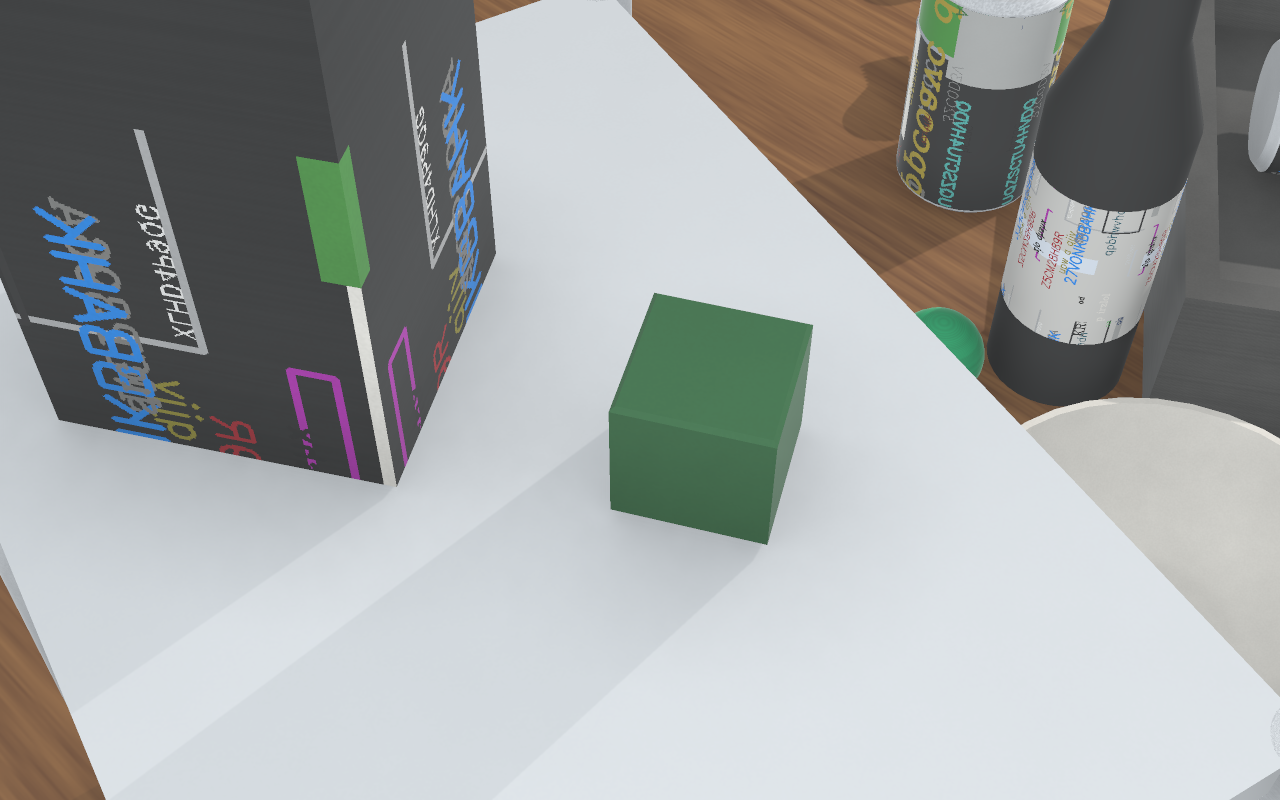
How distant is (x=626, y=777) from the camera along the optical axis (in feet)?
0.985

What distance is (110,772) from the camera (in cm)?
30.1

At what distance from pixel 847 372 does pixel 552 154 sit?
9.8 centimetres

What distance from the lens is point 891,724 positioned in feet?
1.008

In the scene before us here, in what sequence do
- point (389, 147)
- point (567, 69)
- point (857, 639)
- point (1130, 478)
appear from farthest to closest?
point (1130, 478) → point (567, 69) → point (857, 639) → point (389, 147)

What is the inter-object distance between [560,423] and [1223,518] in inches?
15.70

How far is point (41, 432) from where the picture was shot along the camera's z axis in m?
0.352

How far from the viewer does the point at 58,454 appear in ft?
1.142

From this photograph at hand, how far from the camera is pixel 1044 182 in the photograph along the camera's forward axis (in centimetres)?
64.7

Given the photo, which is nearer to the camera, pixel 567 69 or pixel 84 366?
pixel 84 366

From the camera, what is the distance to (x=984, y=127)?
0.755 m

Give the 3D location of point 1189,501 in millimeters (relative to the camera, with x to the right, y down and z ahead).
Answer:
(221, 41, 667)

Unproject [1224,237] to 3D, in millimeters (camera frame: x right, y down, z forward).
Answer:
(277, -77, 786)

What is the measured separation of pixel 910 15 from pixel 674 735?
0.670m

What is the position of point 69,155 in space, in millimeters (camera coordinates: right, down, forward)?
(-99, -43, 289)

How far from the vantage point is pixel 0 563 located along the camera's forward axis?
481 millimetres

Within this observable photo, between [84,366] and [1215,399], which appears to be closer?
[84,366]

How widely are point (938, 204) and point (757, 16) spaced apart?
17.4cm

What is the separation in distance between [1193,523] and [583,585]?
41.2cm

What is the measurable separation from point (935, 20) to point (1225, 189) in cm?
18.4

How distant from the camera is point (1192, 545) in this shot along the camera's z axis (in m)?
0.665

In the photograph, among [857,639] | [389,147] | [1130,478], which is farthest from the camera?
[1130,478]

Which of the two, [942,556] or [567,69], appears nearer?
[942,556]
